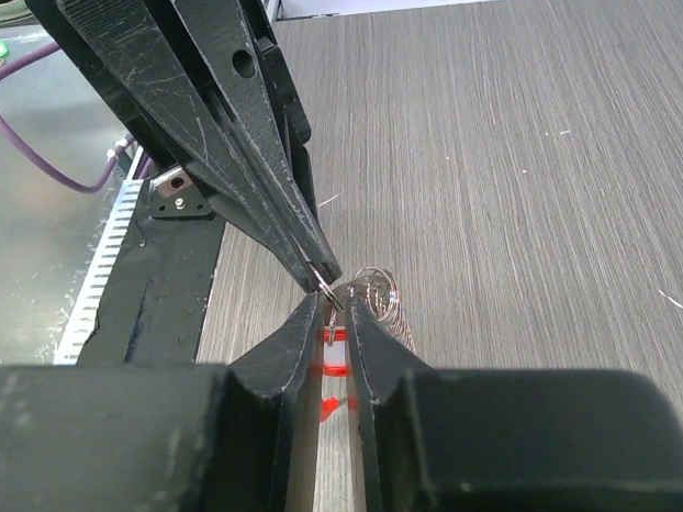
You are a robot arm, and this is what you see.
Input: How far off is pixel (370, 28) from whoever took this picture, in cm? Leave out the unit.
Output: 55.0
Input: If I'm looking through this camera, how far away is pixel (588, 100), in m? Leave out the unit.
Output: 0.441
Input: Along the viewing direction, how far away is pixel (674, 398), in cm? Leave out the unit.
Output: 29.1
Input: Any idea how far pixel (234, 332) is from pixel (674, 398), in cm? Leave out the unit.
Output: 32.4
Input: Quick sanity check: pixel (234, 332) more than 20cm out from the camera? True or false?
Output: True.
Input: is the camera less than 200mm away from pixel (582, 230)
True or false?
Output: False.
